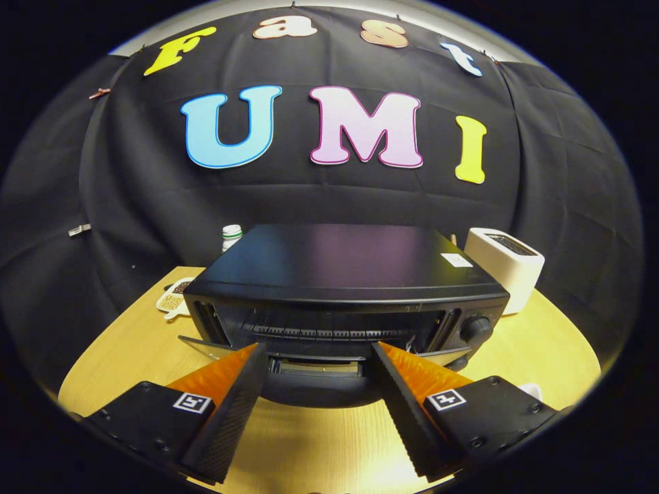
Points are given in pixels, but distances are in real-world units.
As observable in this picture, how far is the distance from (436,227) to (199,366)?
83.3 centimetres

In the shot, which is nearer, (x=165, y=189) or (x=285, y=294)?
(x=285, y=294)

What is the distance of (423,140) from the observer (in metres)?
0.638

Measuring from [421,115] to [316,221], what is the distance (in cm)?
57.0

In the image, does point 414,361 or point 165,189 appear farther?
point 165,189

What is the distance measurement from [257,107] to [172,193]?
41.4cm

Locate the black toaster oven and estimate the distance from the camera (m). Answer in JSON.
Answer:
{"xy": [350, 288], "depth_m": 0.189}

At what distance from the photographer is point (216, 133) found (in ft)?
1.839

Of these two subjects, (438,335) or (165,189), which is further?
(165,189)

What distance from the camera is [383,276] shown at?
0.687 ft

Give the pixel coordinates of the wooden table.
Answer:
[549,357]

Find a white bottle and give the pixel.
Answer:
(231, 237)

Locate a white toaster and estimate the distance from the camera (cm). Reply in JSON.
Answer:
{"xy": [504, 264], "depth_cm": 36.4}

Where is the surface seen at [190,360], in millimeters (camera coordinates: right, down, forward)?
(-216, 201, 258)

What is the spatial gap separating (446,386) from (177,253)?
0.817 m

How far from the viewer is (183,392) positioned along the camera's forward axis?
0.197 ft

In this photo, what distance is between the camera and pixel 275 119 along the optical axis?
57.7 cm

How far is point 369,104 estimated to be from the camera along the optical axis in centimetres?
58.1

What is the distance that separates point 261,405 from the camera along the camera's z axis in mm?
202

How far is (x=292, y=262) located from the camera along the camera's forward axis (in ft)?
0.772

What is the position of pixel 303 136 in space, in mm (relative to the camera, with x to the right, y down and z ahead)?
(-77, -391, 610)
